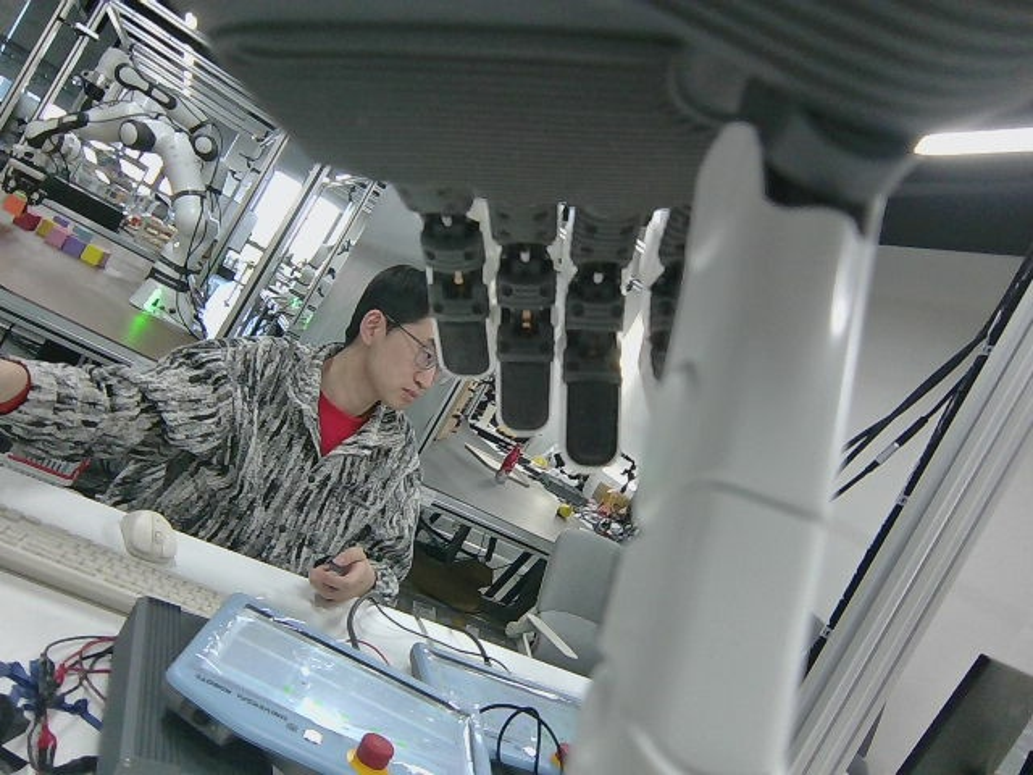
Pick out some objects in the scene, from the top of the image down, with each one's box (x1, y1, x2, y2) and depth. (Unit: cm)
white keyboard: [0, 505, 224, 617]; 79.4 cm
white computer mouse: [121, 510, 176, 562]; 95.7 cm

